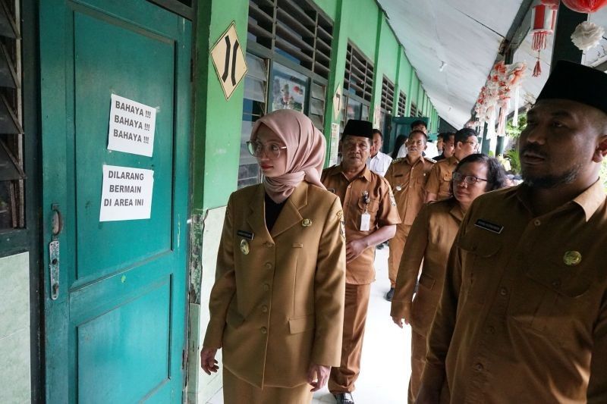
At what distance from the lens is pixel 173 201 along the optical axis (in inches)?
85.7

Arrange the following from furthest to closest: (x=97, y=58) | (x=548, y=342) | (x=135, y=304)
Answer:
(x=135, y=304) → (x=97, y=58) → (x=548, y=342)

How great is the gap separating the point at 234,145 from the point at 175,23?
84 cm

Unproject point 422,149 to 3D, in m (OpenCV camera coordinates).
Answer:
(1.40, -0.62, 4.59)

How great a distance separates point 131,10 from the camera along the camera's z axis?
5.72 ft

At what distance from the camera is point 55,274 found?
1468 millimetres

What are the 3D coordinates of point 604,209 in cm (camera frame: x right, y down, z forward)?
(79, 2, 102)

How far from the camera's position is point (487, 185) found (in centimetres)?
208

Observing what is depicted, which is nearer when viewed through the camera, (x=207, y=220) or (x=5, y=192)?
(x=5, y=192)

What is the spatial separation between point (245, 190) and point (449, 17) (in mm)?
4425

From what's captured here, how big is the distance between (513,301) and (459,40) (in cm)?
570

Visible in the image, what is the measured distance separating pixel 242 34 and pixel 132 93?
3.55 ft

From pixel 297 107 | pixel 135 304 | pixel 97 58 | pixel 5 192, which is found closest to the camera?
pixel 5 192

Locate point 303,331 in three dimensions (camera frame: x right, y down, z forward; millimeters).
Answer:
(2, 517, 1549)

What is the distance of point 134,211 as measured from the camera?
1882 millimetres

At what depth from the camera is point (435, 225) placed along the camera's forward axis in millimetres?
2068

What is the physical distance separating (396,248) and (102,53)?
12.1 feet

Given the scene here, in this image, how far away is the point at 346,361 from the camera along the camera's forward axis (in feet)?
8.61

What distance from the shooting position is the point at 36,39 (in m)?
1.33

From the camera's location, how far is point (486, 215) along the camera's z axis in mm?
1261

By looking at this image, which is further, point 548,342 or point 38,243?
point 38,243

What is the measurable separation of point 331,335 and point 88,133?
127cm
